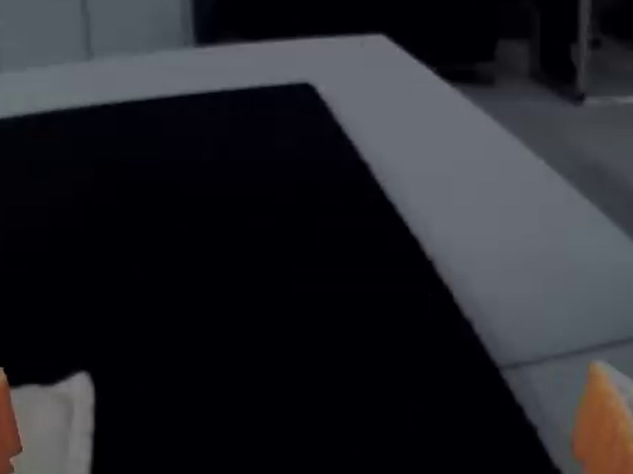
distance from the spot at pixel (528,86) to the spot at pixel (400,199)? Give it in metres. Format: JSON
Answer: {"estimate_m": 3.048}
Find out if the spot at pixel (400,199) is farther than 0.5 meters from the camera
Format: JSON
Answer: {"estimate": true}
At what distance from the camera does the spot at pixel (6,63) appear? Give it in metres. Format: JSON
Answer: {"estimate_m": 3.267}
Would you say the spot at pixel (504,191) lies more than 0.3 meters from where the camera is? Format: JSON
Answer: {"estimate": true}
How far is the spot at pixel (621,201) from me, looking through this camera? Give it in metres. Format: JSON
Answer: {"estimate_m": 2.402}
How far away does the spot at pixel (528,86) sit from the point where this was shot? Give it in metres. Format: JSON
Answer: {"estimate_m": 3.462}
